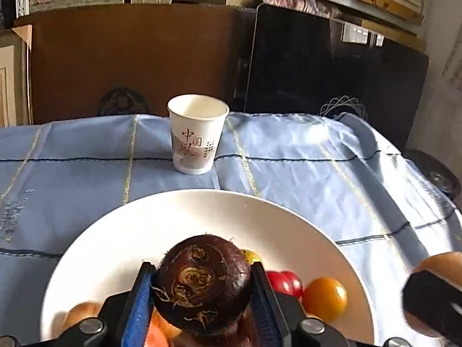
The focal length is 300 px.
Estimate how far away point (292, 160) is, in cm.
42.8
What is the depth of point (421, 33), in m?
1.065
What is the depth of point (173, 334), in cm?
18.6
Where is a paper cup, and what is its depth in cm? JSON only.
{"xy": [187, 140], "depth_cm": 34.1}
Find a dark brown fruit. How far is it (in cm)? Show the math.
Pixel: (203, 275)
Opposite edges: (158, 269), (248, 299)
Size in pixels = sqrt((248 - 158)^2 + (299 - 269)^2) = 95 px
True size ≈ 3.6 cm
Depth = focal length * true size / size in pixels = 300 * 3.6 / 95 = 11.4 cm
